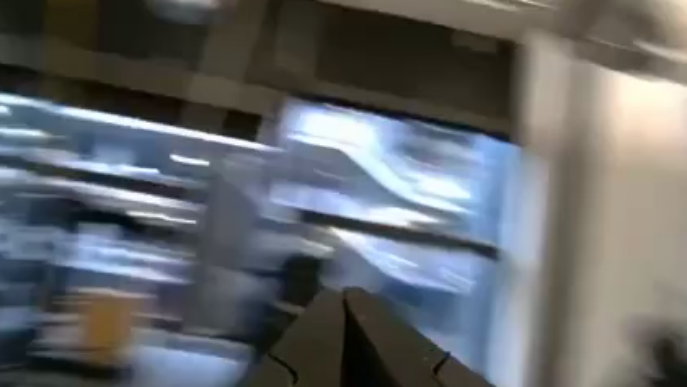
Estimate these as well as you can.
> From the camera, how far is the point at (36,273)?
2.25 m
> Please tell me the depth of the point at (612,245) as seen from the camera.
2.54 m
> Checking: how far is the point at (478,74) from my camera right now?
2.92 m
